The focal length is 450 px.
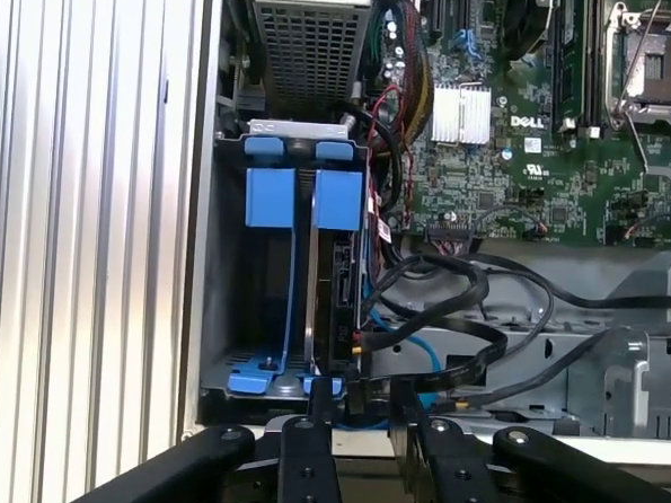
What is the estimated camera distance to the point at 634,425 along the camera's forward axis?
7.84 inches

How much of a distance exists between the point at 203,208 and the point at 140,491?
0.12 metres

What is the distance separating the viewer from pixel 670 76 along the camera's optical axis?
35.6 cm

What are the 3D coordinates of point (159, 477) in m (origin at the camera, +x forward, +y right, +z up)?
(0.086, -0.035, -0.045)

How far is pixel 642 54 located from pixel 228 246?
35.5 centimetres

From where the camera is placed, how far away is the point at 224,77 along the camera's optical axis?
21.0 cm

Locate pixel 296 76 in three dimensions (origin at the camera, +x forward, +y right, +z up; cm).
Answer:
(26.6, -2.3, 10.4)

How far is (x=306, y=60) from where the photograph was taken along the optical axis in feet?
0.81

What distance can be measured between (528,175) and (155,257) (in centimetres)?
29.6

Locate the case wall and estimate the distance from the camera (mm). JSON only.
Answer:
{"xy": [206, 212], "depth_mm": 185}

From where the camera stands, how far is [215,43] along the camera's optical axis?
0.613 feet

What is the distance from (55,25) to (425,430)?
0.40 metres

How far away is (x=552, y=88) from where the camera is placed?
35.0cm

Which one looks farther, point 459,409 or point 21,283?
point 21,283

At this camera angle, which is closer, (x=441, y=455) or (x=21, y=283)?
(x=441, y=455)

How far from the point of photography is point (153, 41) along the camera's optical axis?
1.164 feet

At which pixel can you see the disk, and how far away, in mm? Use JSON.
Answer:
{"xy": [336, 290], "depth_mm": 204}

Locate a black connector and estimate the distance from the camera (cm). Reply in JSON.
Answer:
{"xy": [354, 382], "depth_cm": 17.4}

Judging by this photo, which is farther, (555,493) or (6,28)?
(6,28)

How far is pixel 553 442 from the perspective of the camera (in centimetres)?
10.4
